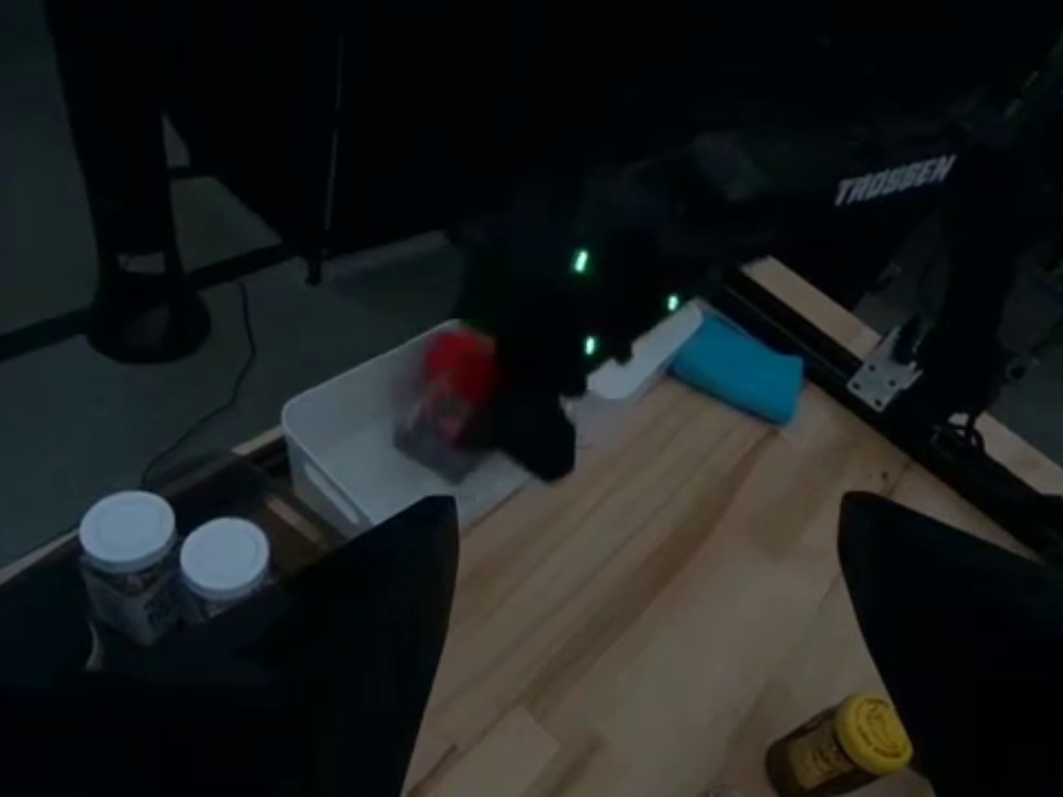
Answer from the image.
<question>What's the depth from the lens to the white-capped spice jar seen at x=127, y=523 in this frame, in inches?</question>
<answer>15.3 in</answer>
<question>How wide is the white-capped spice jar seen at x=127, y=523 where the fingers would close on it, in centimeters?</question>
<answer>4.6 cm</answer>
